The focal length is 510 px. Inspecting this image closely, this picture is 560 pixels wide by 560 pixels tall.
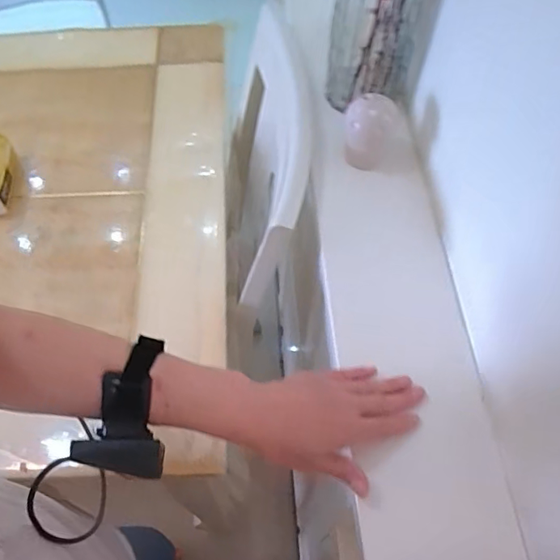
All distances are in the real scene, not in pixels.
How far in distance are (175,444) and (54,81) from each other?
2.436 ft

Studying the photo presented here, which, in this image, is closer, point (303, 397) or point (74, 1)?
point (303, 397)

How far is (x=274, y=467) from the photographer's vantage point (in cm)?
124.7

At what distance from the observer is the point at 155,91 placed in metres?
0.95

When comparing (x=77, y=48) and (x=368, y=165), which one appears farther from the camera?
(x=77, y=48)

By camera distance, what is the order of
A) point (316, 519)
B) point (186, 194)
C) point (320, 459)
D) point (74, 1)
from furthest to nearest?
point (74, 1), point (316, 519), point (186, 194), point (320, 459)

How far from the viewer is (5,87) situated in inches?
38.07

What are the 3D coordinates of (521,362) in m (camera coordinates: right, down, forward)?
(0.384, 0.136, 0.844)

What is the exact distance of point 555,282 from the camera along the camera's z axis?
0.83m

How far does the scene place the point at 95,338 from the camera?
0.38 m

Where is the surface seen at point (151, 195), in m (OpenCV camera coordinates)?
(-0.200, -0.127, 0.794)

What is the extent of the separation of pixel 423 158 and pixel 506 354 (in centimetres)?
40.8

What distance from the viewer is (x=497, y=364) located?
87.3 cm

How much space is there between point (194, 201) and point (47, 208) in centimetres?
23.1

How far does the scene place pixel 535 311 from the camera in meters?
0.83

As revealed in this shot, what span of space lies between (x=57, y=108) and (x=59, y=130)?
2.26 inches

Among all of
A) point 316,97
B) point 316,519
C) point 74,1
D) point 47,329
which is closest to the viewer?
point 47,329

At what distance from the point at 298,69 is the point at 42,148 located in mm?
454

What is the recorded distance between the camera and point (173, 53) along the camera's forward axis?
110.6 centimetres

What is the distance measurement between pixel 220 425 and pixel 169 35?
944 mm

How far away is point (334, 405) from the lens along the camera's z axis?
41.8 cm

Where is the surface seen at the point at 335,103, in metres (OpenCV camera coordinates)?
(0.070, -0.230, 0.717)
